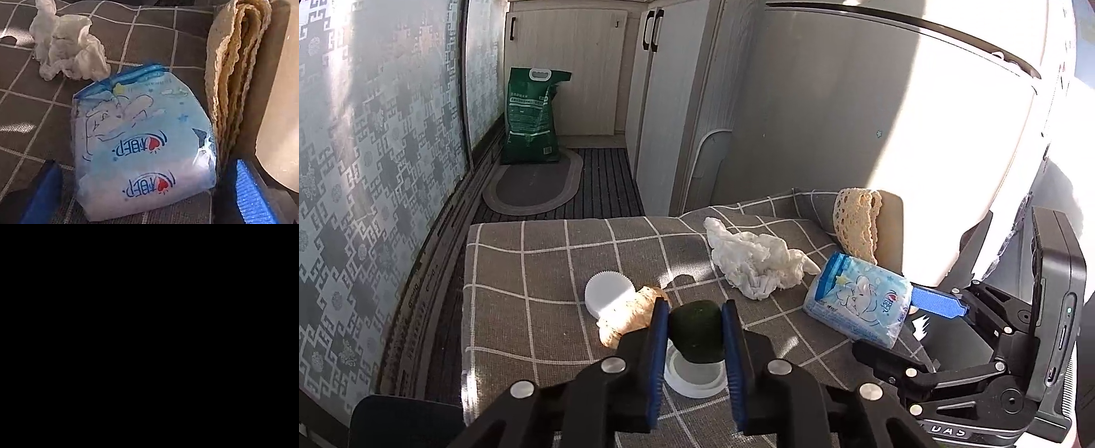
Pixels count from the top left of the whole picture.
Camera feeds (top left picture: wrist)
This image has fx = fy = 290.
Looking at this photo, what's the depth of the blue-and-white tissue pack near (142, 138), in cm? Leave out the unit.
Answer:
10.8
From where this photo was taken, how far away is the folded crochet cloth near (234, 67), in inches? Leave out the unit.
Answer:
5.8
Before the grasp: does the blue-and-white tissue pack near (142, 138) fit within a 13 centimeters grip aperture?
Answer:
yes
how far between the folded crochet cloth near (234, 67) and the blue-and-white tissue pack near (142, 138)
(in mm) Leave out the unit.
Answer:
69
